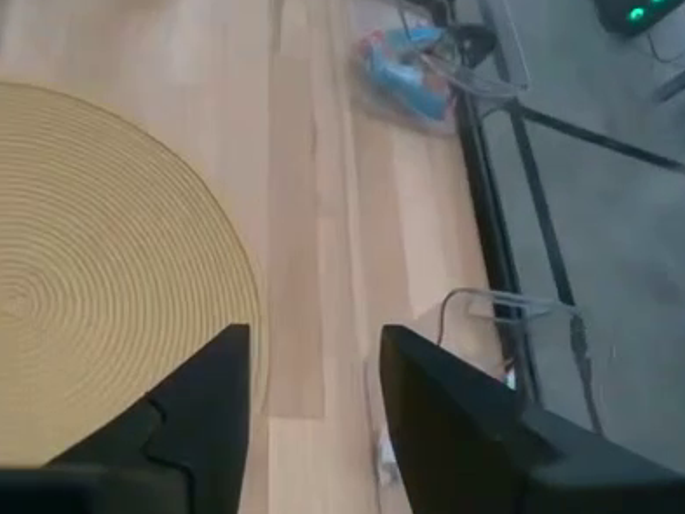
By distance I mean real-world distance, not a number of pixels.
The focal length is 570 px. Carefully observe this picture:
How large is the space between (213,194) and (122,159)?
0.078 meters

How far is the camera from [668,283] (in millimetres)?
2404

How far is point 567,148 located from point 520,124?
0.816ft

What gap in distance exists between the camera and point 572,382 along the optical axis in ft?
1.945

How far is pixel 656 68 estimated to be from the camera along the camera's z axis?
323.4 centimetres

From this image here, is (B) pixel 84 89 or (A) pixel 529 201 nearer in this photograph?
(B) pixel 84 89

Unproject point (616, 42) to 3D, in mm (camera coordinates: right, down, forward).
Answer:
(1399, -1114, 3136)

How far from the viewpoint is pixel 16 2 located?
432mm

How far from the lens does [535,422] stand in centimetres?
6.9

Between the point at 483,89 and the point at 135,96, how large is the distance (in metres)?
0.323

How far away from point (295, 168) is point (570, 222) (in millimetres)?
1927

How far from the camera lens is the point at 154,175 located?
0.435 metres

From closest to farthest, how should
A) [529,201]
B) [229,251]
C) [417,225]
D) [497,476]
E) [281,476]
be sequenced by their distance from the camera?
[497,476], [281,476], [229,251], [417,225], [529,201]

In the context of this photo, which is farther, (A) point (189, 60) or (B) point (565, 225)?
(B) point (565, 225)

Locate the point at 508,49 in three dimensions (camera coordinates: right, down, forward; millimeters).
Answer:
(174, -222, 632)

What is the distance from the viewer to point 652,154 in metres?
2.800

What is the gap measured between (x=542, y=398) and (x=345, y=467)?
224 millimetres

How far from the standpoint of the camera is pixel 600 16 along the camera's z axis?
3.194 m

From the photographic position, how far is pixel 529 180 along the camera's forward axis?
2.206m

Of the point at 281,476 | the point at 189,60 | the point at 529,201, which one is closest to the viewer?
the point at 281,476

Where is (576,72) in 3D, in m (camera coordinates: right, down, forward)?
(1.061, -0.854, 2.769)

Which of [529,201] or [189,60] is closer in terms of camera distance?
[189,60]

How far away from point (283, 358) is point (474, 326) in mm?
215
